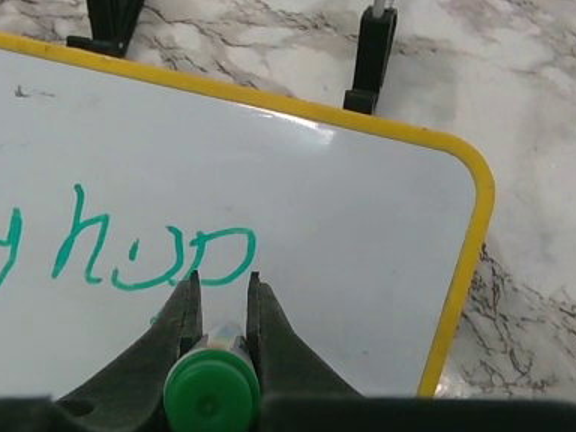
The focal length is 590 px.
Along the viewing direction, how far away is point (552, 215), in inches? -> About 10.7 inches
Point (233, 273) is it farther from camera than point (267, 60)? (Y/N) -> N
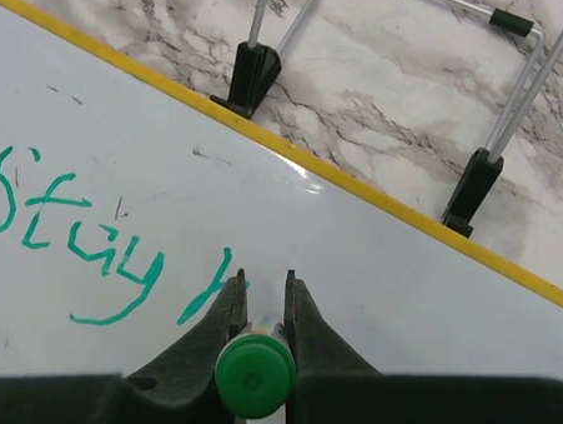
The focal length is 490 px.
Along the viewing direction, how far away is point (421, 358), in inches? -> About 7.2 inches
Point (352, 105) is it farther from camera than point (310, 234)? (Y/N) -> Y
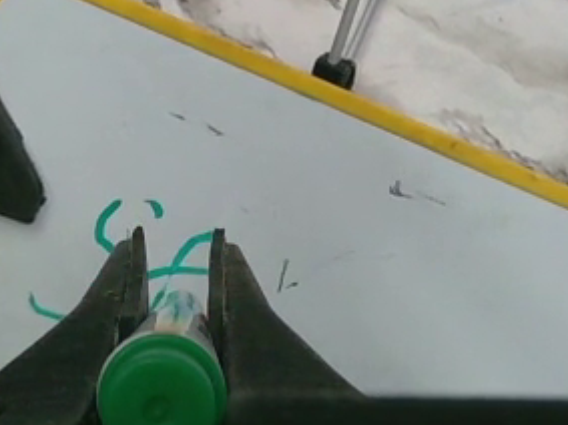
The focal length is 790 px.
Along the viewing direction, how far away is point (522, 71), in inches? -> About 15.0 inches
Point (408, 113) is it farther from camera than point (139, 181)? (Y/N) -> Y
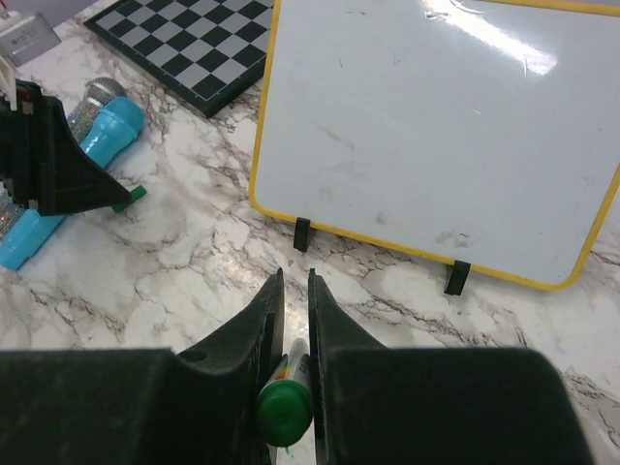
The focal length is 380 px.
Along the viewing direction, how far away is point (86, 208), in inches? -> About 14.3 inches
Point (254, 311) is it farther from camera than point (123, 233)? (Y/N) -> N
